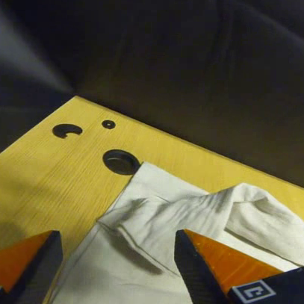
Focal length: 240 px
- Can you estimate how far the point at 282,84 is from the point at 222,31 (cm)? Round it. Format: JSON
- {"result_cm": 12}
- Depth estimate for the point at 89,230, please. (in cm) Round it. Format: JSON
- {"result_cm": 23}
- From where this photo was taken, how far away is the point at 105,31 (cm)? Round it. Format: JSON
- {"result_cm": 29}
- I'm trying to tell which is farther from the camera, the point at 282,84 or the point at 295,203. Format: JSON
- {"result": "point at 295,203"}
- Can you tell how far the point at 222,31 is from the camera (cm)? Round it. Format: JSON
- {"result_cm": 25}
